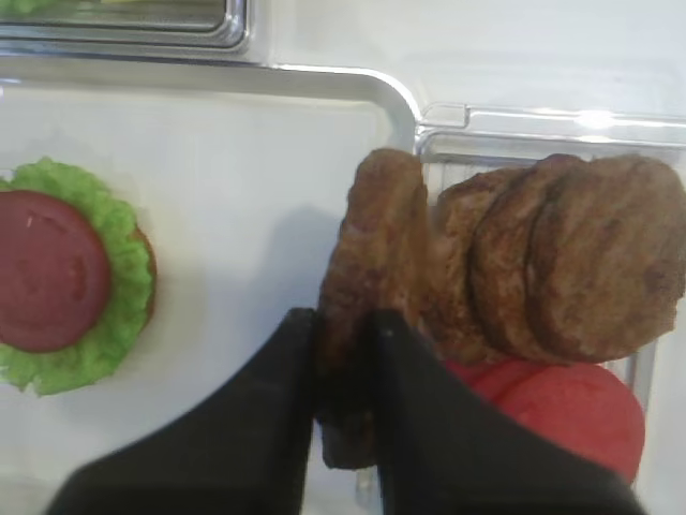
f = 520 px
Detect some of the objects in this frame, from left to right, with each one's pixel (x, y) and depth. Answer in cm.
1. red tomato slice: [55, 268]; 26.6 cm
2. green lettuce leaf: [99, 353]; 27.3 cm
3. metal tray: [144, 27]; 23.8 cm
4. metal tray: [237, 178]; 28.0 cm
5. red tomato slice: [497, 381]; 24.8 cm
6. red tomato slice: [583, 409]; 25.2 cm

